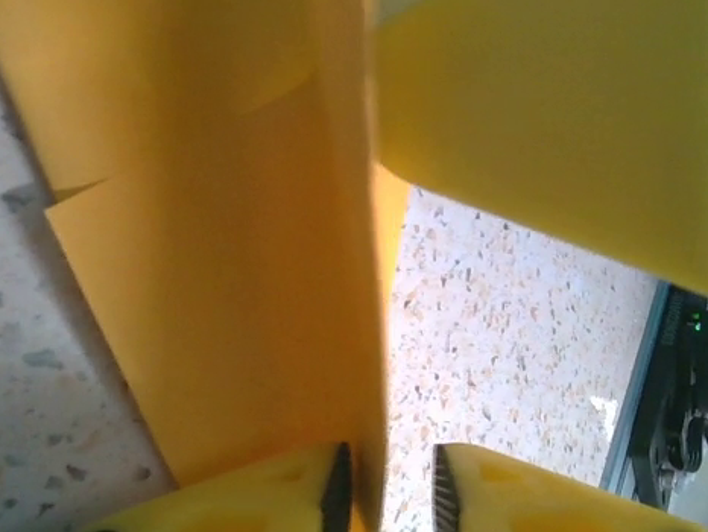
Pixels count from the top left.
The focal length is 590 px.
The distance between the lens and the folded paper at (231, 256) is 85 mm.
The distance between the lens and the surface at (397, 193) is 125 mm.
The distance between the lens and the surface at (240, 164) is 86 mm.
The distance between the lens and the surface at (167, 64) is 78 mm.
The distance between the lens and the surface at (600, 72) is 44 mm.
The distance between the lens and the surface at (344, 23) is 98 mm.
